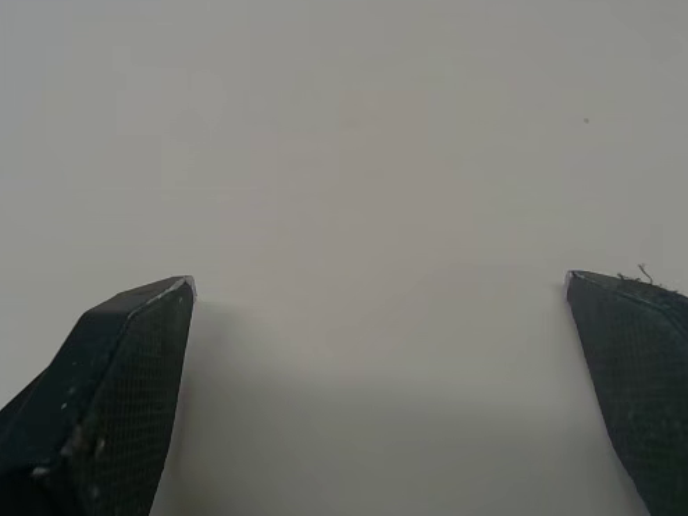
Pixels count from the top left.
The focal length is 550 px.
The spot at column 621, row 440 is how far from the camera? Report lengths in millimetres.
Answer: It's 81 millimetres away.
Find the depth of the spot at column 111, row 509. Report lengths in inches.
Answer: Maybe 2.5 inches.
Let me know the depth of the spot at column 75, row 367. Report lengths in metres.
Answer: Looks like 0.064 metres.
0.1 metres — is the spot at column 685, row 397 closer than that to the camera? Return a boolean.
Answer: true
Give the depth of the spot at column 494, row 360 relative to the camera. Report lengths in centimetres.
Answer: 10.0 centimetres, roughly.
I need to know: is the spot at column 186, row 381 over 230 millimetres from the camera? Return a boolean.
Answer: false
